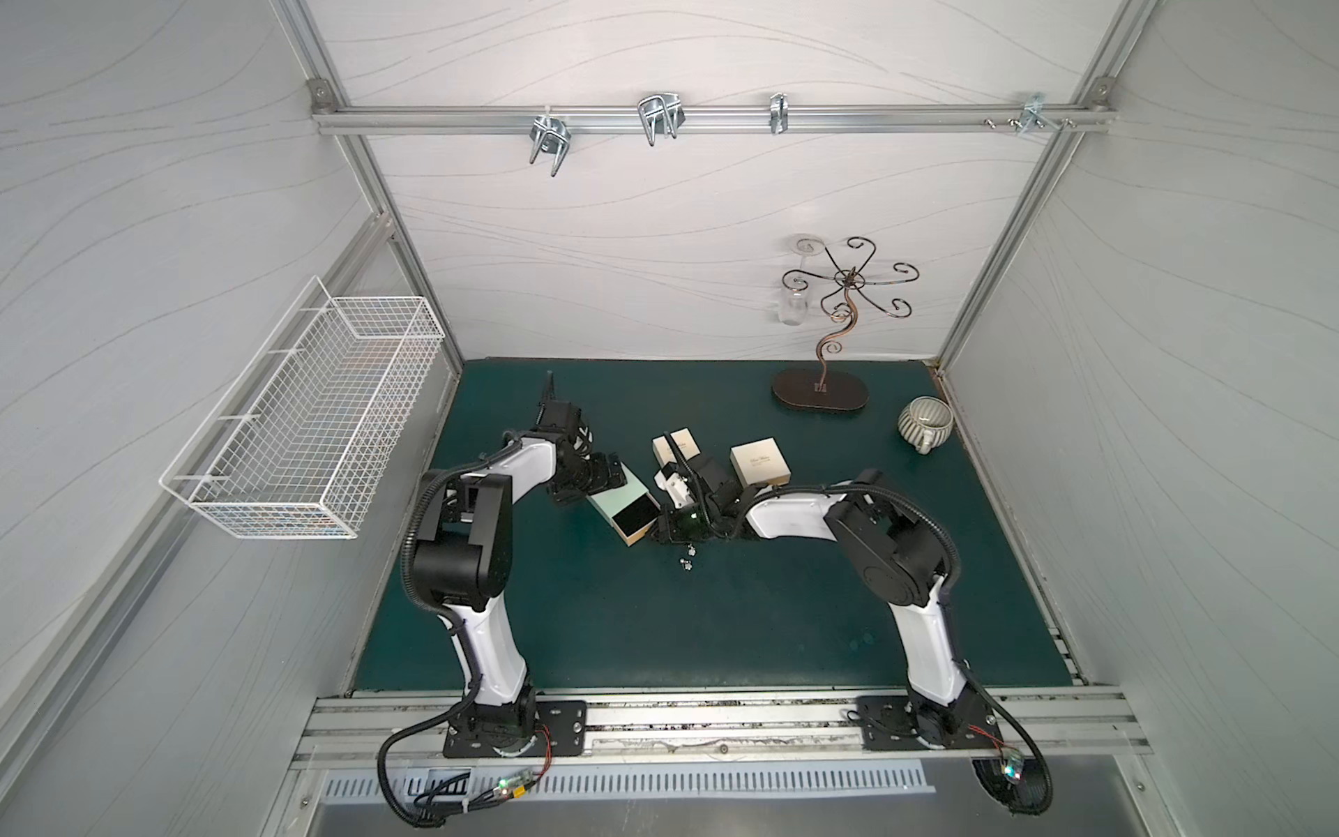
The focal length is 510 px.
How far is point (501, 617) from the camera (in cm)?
59.7
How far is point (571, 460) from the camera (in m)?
0.80
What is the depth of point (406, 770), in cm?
71.4
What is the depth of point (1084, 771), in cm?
72.1
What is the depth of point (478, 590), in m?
0.51
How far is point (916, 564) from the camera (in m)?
0.54
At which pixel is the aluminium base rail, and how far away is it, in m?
(793, 723), 0.768 m
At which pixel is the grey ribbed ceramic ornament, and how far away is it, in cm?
(927, 420), 110.9 cm
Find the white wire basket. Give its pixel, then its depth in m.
(357, 373), 0.772 m
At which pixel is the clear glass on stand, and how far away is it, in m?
(793, 295), 1.054 m
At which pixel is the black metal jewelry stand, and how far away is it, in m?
(843, 391), 1.173 m
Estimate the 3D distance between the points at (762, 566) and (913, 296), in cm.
55.4
